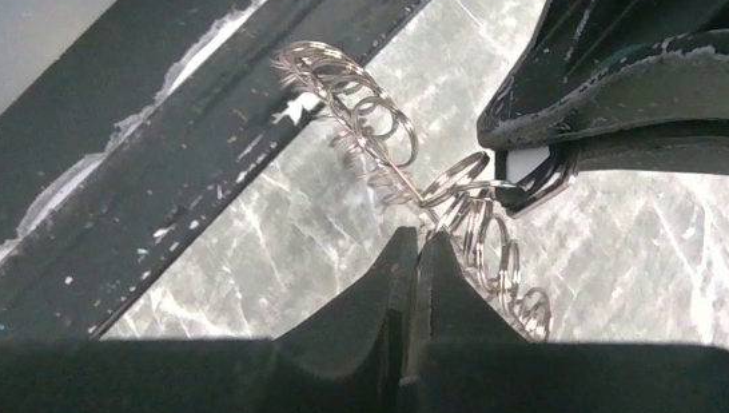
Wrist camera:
**Please report how much more distance separates the camera from the surface at <126, 88> than from the surface at <437, 290>. (Unit: centimetres) Just the number.**
23.5

**Along the viewing direction, how far away is the surface at <443, 66>, in centimetres? Just the number.**
33.8

**Find the distance between the surface at <526, 167> and the camera. (Unit: centimetres) Just the number.**
13.6

**What's the camera's distance to the surface at <426, 91>, in centimetres? Just the number.**
33.9

**What's the distance to the surface at <269, 8> from the camera position, in centimetres? Just the number.**
33.2

**Along the viewing direction, how far away is the surface at <186, 173>, in centimetres? Just the number.**
34.2

**How long would a straight line from the surface at <269, 8> to the surface at <437, 290> be, in centimetres? Just the number.**
27.3

